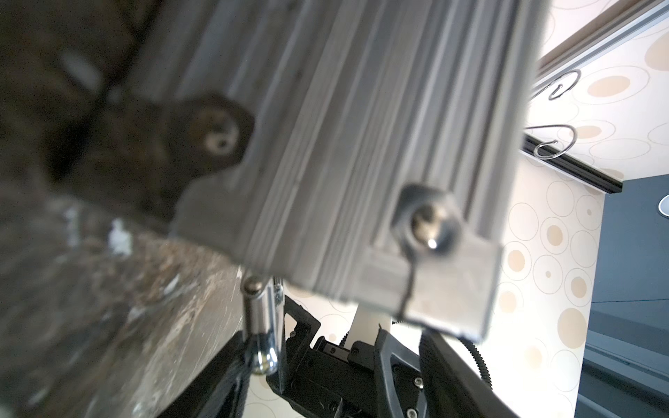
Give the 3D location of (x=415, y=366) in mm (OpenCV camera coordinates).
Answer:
(62, 110, 175)

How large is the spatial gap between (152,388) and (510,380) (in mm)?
834

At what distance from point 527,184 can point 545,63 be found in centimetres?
33.0

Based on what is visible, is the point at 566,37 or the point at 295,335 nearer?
the point at 295,335

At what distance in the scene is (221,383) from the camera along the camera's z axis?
70 millimetres

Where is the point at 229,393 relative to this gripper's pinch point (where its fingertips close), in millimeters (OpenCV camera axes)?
(-35, 9, -15)

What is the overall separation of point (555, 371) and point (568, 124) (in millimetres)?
619

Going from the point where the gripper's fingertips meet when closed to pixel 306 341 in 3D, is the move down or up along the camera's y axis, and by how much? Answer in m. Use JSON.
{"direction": "down", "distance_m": 0.072}

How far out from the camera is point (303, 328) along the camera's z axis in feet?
0.772

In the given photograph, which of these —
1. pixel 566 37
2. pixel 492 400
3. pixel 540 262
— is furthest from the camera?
pixel 540 262

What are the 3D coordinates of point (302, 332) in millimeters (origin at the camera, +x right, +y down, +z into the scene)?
(-30, 115, 233)

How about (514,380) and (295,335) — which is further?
(514,380)

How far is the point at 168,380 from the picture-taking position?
0.352 feet

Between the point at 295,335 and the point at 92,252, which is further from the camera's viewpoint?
the point at 295,335

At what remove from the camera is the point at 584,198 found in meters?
0.732

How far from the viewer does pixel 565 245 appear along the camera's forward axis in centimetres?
69.9

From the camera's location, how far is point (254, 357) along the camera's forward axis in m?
0.092

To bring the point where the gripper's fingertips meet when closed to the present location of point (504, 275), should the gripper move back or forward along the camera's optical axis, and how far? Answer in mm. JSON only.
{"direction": "forward", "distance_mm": 558}

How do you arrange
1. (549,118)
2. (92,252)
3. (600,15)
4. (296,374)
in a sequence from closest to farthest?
1. (92,252)
2. (296,374)
3. (600,15)
4. (549,118)

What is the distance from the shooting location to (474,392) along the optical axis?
0.206 ft

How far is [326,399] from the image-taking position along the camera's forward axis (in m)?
0.195

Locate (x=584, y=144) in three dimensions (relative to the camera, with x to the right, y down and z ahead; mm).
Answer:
(692, -164, 638)

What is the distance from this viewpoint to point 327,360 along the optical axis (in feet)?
0.744

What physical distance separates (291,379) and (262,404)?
0.407 meters

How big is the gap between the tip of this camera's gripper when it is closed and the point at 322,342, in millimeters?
174

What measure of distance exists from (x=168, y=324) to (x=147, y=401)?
0.036 metres

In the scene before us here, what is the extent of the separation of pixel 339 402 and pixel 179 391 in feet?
0.398
